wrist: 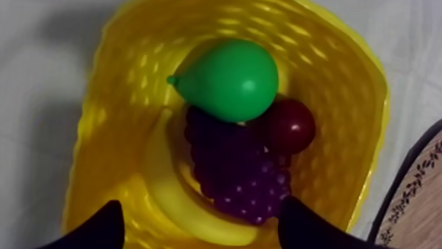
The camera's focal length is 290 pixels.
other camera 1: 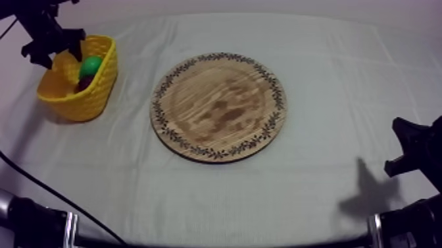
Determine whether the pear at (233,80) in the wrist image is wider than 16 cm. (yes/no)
no
